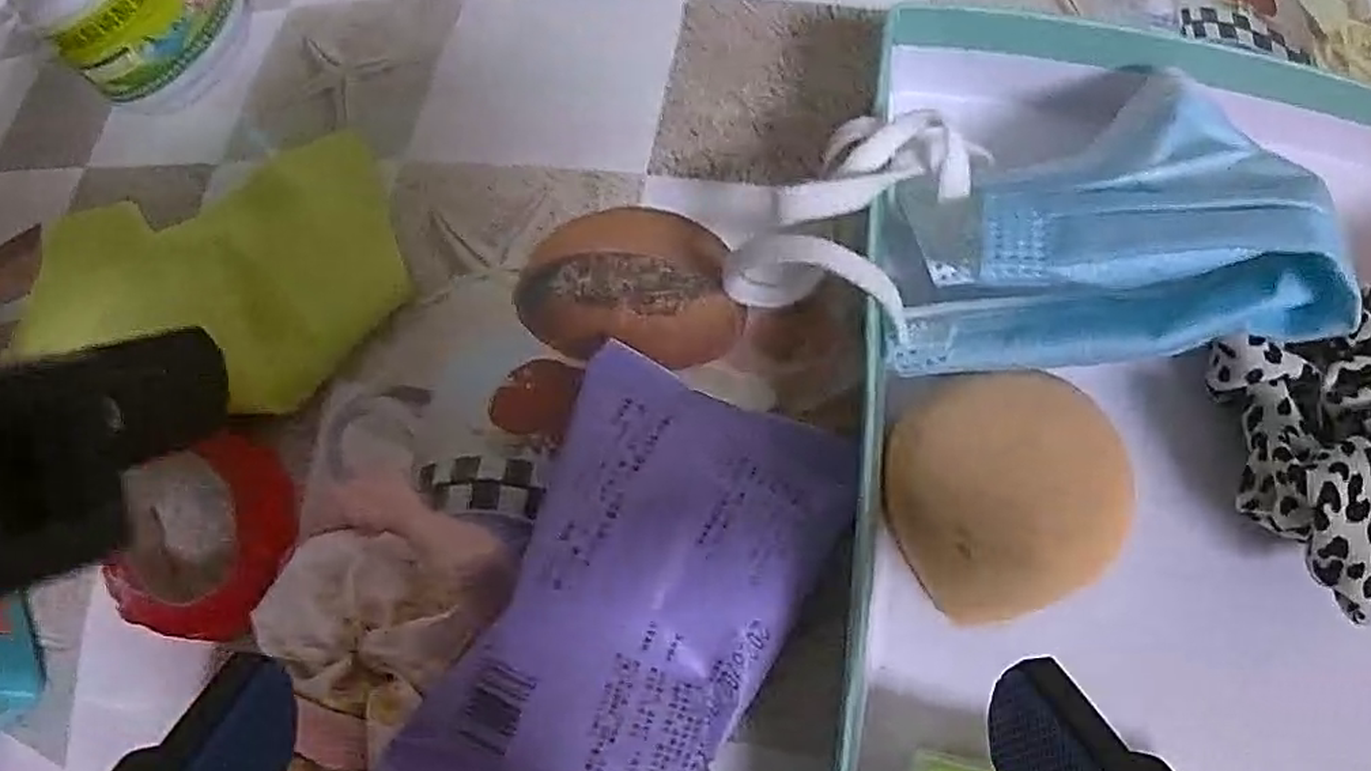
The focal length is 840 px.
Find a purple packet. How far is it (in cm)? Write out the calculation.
Location: (684, 533)
Edges: (520, 574), (761, 682)
Span in pixels = √((761 - 520)² + (682 - 574)²) = 264 px
Actual span ≈ 5.0 cm
Distance from the camera = focal length × actual span / span in pixels = 840 × 5.0 / 264 = 15.9 cm
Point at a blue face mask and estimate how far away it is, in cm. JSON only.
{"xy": [1167, 238], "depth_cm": 11.8}
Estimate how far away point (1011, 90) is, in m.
0.178
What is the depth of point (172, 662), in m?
0.183
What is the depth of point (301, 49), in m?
0.230
